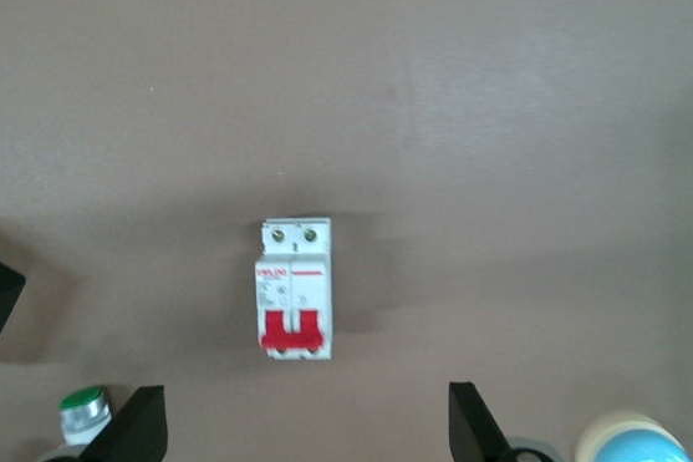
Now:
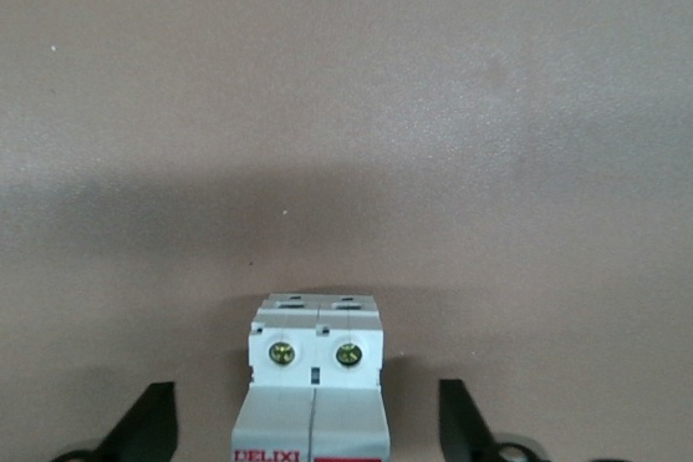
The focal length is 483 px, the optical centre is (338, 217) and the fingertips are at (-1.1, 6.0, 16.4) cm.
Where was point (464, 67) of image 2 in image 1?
[374, 90]
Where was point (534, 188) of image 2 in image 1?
[417, 154]
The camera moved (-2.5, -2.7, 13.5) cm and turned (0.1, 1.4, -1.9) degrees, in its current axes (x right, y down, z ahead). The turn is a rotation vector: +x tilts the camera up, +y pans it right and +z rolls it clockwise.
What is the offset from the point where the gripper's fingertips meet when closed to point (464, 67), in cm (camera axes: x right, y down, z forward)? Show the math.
In image 1: (374, 90)
Lens distortion: small
Corrected for the turn = (374, 90) rotated by (-0.1, -1.4, 1.9) degrees = (366, 92)
Parallax in x = 366 - 464 = -98 px
Pixels from centre = 366 - 338 = 28 px
Depth = (focal length × move right - pixels from centre × move ahead) / parallax = (483 × (-2.5) - 28 × 13.5) / (-98) = (-1207.5 - 378) / (-98) = -1585.5 / (-98) = 16.2 cm
Right of the camera = (x - centre x) × depth / focal length = (464 - 338) × 16.2 / 483 = 4.2 cm
Down from the camera = (y - centre y) × depth / focal length = (67 - 217) × 16.2 / 483 = -5.0 cm
Offset = (right, down, depth) - fingertips = (4.2, -5.0, 16.2) - (-1.1, 6.0, 16.4) = (5.3, -11.0, -0.2) cm
Between the fingers? no
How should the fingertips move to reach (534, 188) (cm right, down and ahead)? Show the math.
In image 1: (417, 154)
Lens distortion: small
Corrected for the turn = (417, 154) rotated by (-0.1, -1.4, 1.9) degrees = (407, 158)
Parallax in x = 407 - 534 = -127 px
Pixels from centre = 407 - 338 = 69 px
Depth = (focal length × move right - pixels from centre × move ahead) / parallax = (483 × (-2.5) - 69 × 13.5) / (-127) = (-1207.5 - 931.5) / (-127) = -2139 / (-127) = 16.8 cm
Right of the camera = (x - centre x) × depth / focal length = (534 - 338) × 16.8 / 483 = 6.8 cm
Down from the camera = (y - centre y) × depth / focal length = (188 - 217) × 16.8 / 483 = -1.0 cm
Offset = (right, down, depth) - fingertips = (6.8, -1.0, 16.8) - (-1.1, 6.0, 16.4) = (7.9, -7.0, 0.4) cm
Between the fingers? no
